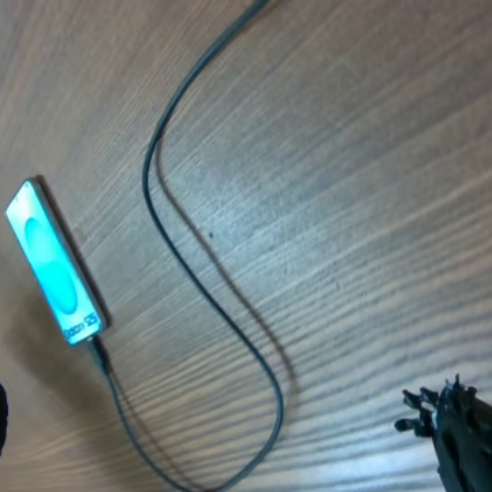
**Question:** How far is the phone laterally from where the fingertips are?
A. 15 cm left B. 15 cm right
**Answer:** A. 15 cm left

